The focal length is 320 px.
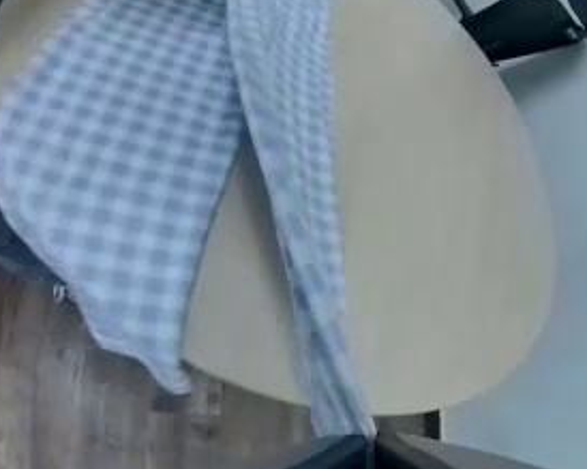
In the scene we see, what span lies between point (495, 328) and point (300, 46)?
1.403 feet

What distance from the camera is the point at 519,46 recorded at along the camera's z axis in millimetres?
925

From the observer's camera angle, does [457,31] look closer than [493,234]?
No

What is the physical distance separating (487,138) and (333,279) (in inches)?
18.94

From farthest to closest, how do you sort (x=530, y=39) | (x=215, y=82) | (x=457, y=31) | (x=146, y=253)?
1. (x=530, y=39)
2. (x=457, y=31)
3. (x=215, y=82)
4. (x=146, y=253)

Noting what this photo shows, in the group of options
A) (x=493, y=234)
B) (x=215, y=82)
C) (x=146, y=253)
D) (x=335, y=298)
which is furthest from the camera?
(x=493, y=234)

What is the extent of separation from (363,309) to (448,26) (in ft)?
2.583

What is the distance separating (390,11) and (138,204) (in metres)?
0.587

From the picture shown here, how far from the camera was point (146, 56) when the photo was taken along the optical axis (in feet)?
0.946

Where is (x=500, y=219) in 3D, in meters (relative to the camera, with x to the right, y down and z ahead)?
(0.328, -0.032, 0.454)

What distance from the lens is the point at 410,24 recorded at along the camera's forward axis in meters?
0.575

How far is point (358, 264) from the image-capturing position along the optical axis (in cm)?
30.2

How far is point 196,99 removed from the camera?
29.5 cm

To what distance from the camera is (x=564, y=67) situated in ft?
2.884

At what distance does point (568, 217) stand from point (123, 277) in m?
1.089

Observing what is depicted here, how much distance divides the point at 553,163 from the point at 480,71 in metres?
0.466

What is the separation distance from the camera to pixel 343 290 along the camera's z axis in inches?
11.13

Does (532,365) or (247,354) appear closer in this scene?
(247,354)

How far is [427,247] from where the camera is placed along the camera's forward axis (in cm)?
35.2

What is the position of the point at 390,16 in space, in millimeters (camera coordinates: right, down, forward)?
(162, -418, 545)

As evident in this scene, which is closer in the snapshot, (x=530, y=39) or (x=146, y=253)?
(x=146, y=253)

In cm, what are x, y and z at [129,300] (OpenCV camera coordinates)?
(-11.1, 4.2, 21.4)

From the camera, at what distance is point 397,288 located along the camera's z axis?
0.311 m
